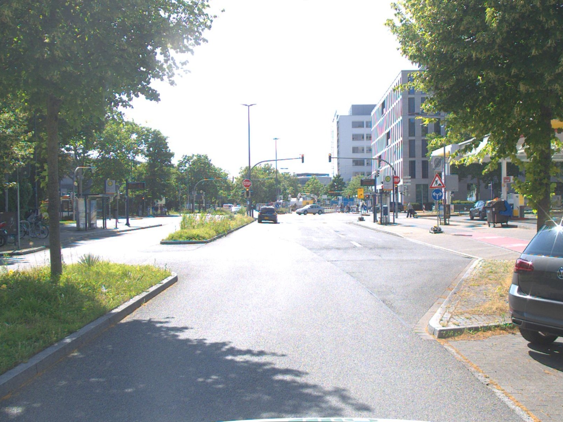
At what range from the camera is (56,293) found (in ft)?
25.4

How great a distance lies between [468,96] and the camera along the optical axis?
960cm

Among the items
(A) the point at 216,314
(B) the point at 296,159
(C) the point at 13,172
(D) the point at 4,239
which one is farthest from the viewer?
(B) the point at 296,159

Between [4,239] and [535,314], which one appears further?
[4,239]

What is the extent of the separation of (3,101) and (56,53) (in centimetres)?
151

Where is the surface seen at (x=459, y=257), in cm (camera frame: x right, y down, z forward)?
(545, 135, 1720)

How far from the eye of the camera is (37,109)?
10425 millimetres

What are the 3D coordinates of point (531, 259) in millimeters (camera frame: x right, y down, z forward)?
(2641, 486, 5902)

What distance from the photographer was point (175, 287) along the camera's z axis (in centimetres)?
1074

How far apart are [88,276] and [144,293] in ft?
2.95

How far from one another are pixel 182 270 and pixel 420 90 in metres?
6.76

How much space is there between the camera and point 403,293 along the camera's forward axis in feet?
33.0

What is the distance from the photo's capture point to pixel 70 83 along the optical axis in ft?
26.6

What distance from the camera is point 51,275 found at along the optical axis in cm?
905

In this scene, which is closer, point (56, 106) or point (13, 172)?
point (56, 106)

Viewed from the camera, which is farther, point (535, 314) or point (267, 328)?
point (267, 328)

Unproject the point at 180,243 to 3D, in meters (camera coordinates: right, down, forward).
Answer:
(-3.95, 1.22, 22.48)

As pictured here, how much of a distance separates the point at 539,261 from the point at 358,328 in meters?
2.36

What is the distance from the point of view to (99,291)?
8702 millimetres

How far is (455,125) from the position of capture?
31.0 ft

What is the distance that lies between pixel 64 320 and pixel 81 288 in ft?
5.59

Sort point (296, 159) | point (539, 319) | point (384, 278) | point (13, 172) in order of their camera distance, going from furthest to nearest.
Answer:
1. point (296, 159)
2. point (13, 172)
3. point (384, 278)
4. point (539, 319)

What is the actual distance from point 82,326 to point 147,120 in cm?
477
